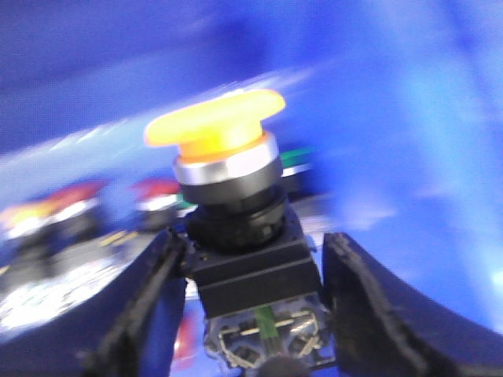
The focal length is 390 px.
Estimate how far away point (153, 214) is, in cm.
27.3
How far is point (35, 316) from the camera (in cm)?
25.5
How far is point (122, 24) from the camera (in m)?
0.252
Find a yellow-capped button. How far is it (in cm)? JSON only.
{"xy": [210, 129], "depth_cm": 9.5}
